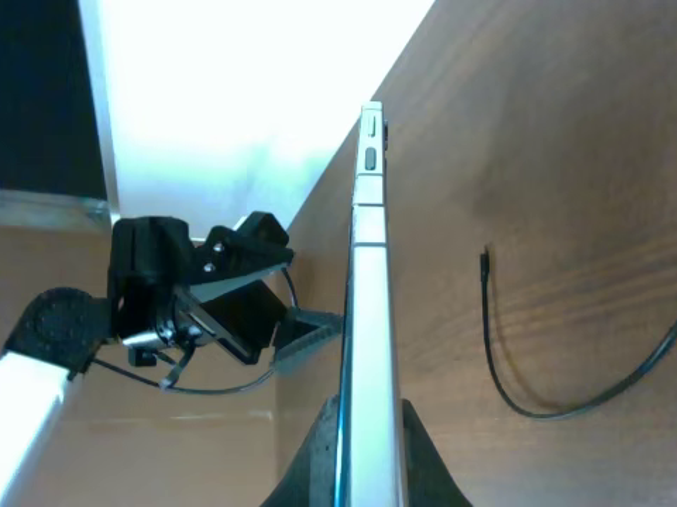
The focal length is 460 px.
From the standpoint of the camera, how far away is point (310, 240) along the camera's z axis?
0.920m

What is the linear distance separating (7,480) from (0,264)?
1021 mm

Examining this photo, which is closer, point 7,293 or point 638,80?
point 638,80

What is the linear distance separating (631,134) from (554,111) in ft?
0.254

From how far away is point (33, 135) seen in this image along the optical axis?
1.362 metres

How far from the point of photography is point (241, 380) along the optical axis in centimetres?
102.9

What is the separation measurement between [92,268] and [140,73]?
73.5 cm

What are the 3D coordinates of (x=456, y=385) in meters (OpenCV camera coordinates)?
(0.113, 0.126, 0.431)

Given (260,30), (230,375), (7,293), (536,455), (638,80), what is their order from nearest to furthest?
1. (638,80)
2. (536,455)
3. (260,30)
4. (230,375)
5. (7,293)

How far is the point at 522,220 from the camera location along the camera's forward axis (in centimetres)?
37.3

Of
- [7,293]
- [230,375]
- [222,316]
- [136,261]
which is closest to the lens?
[222,316]

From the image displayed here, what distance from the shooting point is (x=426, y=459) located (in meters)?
0.066

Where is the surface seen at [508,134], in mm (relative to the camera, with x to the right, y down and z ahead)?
(155, -108, 404)

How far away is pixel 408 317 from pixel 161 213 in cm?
73.0

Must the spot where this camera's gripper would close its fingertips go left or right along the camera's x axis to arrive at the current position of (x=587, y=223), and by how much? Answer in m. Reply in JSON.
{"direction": "right", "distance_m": 0.169}

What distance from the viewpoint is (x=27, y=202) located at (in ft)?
4.595

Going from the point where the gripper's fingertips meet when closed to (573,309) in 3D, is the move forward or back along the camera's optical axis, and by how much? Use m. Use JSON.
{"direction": "forward", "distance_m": 0.220}

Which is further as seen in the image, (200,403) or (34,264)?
(34,264)

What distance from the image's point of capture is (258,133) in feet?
2.612

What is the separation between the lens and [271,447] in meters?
1.003

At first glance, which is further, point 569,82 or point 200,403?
point 200,403

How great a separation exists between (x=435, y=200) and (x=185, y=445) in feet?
2.523

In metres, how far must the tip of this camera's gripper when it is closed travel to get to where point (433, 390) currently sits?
0.396

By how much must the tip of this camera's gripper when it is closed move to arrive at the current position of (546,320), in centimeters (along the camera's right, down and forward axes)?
(15.1, 1.7, 24.2)

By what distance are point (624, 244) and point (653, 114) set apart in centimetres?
8.5

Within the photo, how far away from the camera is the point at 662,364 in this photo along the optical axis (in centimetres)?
25.1

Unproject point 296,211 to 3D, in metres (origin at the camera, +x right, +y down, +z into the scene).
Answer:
(-0.092, -0.095, 1.063)
